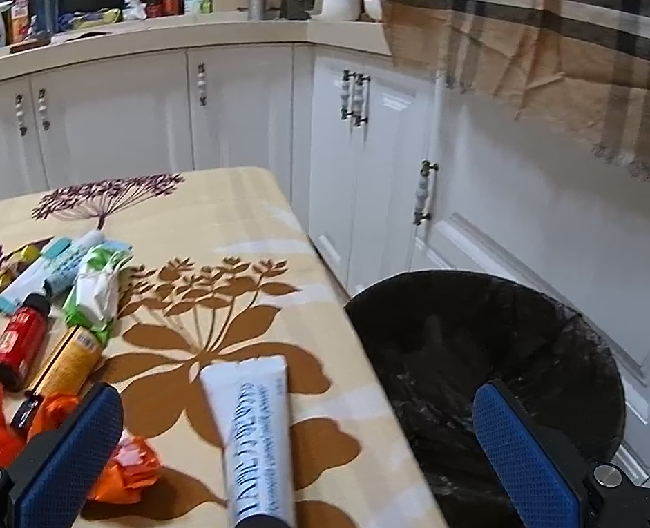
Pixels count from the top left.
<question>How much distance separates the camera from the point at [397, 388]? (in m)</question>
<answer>0.422 m</answer>
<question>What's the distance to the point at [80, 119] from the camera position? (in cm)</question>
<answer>95.5 cm</answer>
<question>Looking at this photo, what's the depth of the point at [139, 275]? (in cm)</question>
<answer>28.7 cm</answer>
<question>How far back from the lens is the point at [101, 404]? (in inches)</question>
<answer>3.7 in</answer>
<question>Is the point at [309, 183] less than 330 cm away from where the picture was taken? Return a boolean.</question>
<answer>true</answer>
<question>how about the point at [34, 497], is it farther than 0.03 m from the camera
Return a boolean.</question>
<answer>true</answer>
